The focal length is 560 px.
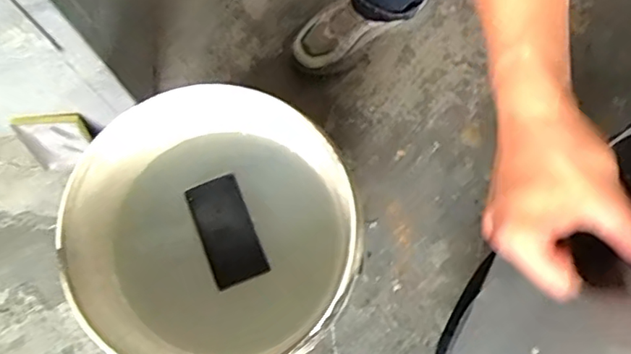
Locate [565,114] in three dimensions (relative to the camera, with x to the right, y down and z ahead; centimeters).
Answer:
(13.8, -3.5, 31.4)

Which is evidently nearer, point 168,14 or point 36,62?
point 36,62

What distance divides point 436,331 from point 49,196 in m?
0.643

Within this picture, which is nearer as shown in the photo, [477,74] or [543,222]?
[543,222]

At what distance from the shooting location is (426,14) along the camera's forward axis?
0.959 m

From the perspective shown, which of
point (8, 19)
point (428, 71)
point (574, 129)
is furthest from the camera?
point (428, 71)

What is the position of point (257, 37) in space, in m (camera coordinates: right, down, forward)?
(-0.099, -0.237, 0.960)

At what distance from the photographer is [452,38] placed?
96.1 centimetres

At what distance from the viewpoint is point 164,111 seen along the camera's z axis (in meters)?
0.610

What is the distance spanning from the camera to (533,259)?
0.328 m

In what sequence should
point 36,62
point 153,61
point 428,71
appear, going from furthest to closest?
point 428,71 → point 153,61 → point 36,62

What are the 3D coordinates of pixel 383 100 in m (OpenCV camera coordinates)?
(0.114, -0.128, 0.944)

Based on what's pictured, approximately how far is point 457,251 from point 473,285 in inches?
8.40

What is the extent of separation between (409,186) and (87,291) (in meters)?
0.519

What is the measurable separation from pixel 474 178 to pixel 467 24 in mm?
267

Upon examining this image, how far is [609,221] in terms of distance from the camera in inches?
12.44

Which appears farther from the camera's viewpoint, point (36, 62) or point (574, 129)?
point (36, 62)

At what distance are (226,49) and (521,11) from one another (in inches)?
27.51

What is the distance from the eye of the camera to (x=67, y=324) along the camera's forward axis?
86.7 cm

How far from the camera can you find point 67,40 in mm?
600

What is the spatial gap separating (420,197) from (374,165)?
90 millimetres

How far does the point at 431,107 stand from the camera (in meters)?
0.938

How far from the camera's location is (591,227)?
1.049 ft
